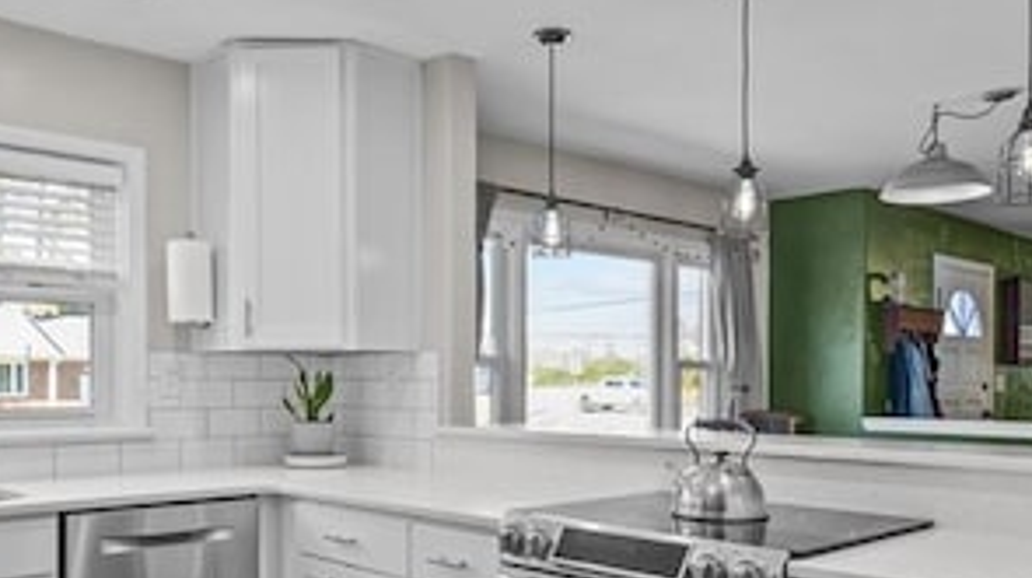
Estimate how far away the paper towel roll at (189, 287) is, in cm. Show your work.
Edges: (190, 235), (189, 327)
Physical size ≈ 33.1 cm
Apparent size = √((190 - 189)² + (327 - 235)²) = 92 px
Focal length ≈ 1010 px
Distance from the camera = focal length × physical size / apparent size = 1010 × 33.1 / 92 = 363.4 cm
